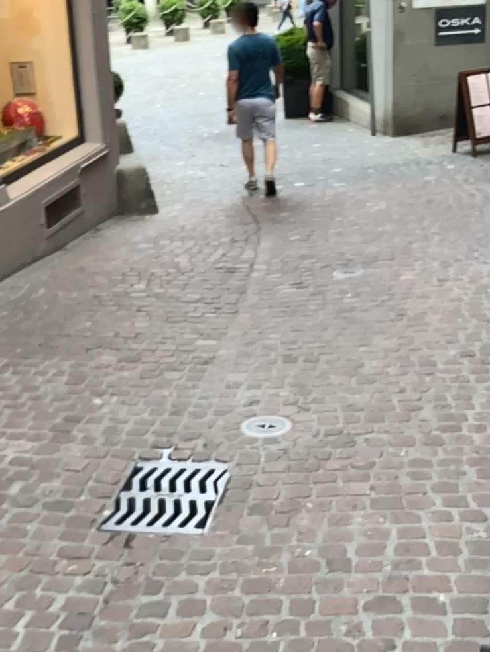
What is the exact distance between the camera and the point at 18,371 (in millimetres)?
4971

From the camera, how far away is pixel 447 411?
4.30 meters

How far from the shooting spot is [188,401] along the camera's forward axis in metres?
4.61

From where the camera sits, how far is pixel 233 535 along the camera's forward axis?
343 centimetres

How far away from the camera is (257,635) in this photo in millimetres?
2842

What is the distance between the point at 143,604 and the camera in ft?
9.95

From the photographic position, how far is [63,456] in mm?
4097

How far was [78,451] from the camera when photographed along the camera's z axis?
4145 millimetres

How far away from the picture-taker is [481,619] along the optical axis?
283 cm
